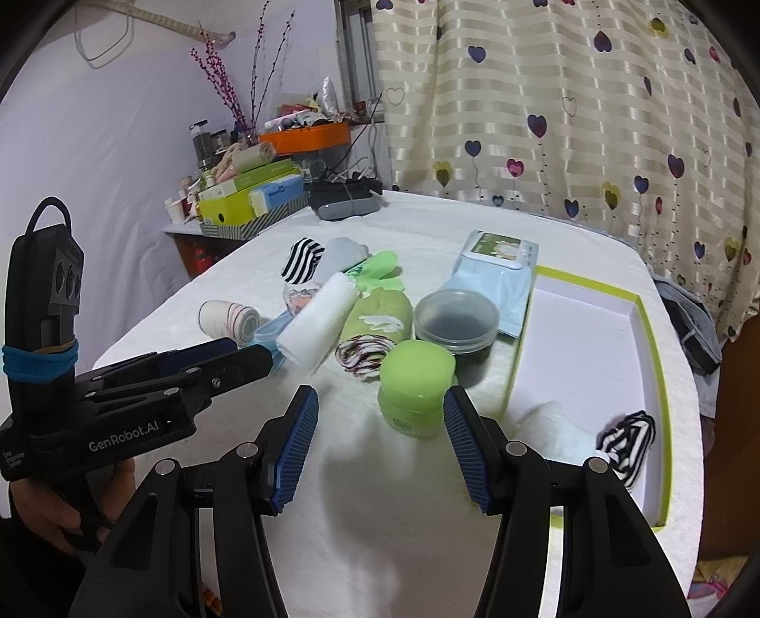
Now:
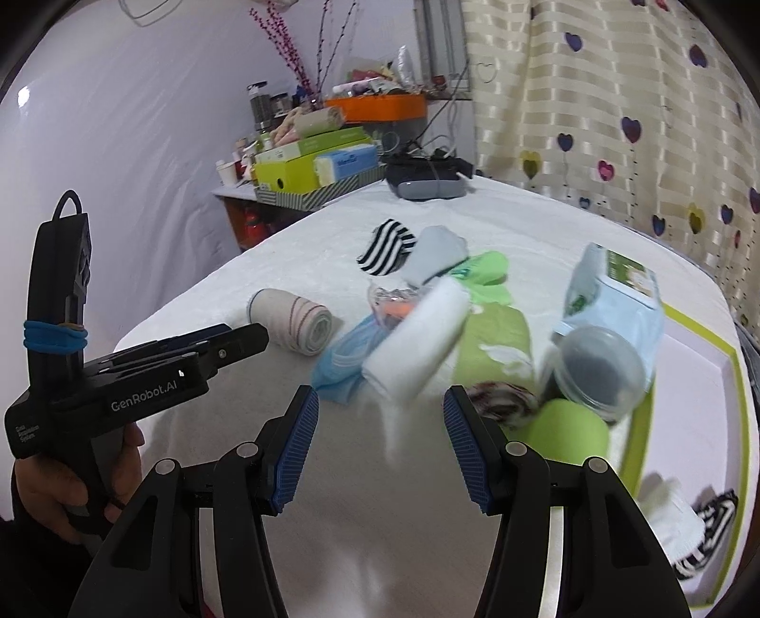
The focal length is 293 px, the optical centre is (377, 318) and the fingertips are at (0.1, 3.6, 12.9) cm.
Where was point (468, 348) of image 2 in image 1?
[351, 319]
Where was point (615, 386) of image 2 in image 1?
[461, 326]
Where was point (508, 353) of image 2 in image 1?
[380, 319]
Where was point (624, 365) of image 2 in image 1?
[471, 310]
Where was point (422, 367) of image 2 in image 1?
[321, 337]
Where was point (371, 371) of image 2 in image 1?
[283, 344]
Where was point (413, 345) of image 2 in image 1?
[312, 323]
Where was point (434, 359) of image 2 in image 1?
[330, 332]
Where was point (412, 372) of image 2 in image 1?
[314, 343]
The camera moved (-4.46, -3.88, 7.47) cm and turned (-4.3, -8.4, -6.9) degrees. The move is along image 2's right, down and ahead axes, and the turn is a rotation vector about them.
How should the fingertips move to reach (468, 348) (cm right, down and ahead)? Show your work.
Same point in image 1: (351, 319)
Lens distortion: small
Corrected for the turn = (351, 319) rotated by (4.3, 8.4, 6.9) degrees = (395, 296)
Shift in x = 395 - 468 = -73 px
Pixels from centre = 395 - 377 = 18 px
Depth = (focal length * move right - pixels from centre * move ahead) / shift = (293 * (-4.46) - 18 * 7.47) / (-73) = (-1306.78 - 134.46) / (-73) = -1441.24 / (-73) = 19.7 cm
Right of the camera: about 6.3 cm
Down from the camera: about 2.1 cm
From the fingertips = (right, down, depth) - fingertips = (6.3, 2.1, 19.7) - (0.1, 3.6, 12.9) = (6.2, -1.5, 6.8) cm
Between the fingers? no
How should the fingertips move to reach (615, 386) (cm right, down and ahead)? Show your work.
Same point in image 1: (461, 326)
Lens distortion: too large to triangulate
Depth by eye: about 12.8 cm
Right of the camera: about 14.1 cm
Down from the camera: about 4.0 cm
From the fingertips = (right, down, depth) - fingertips = (14.1, 4.0, 12.8) - (0.1, 3.6, 12.9) = (14.0, 0.4, -0.1) cm
Between the fingers? no
